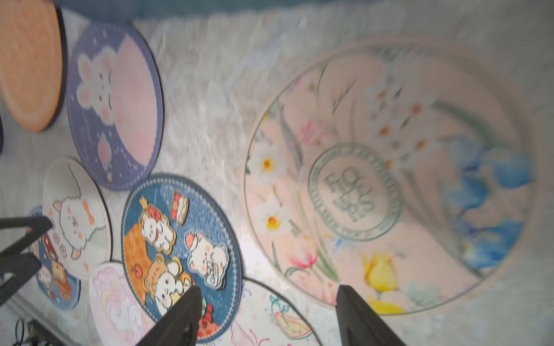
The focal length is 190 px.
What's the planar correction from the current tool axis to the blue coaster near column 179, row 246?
10.3 centimeters to the left, 7.2 centimeters down
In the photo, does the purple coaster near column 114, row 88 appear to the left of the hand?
Yep
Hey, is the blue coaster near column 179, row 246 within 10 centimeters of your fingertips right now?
Nope
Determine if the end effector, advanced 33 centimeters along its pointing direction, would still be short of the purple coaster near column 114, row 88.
Nope
